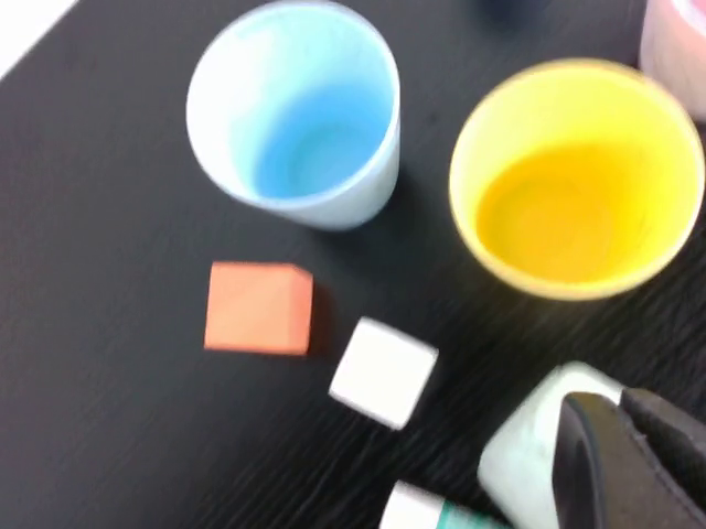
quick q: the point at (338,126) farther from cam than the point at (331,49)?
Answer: yes
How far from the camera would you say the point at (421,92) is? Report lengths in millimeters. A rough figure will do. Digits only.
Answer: 340
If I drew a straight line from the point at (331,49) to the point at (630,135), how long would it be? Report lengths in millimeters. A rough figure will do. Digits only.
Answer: 114
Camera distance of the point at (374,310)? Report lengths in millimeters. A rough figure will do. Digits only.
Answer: 319
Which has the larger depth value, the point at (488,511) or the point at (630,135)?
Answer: point at (488,511)
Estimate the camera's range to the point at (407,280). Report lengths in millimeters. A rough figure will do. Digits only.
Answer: 319
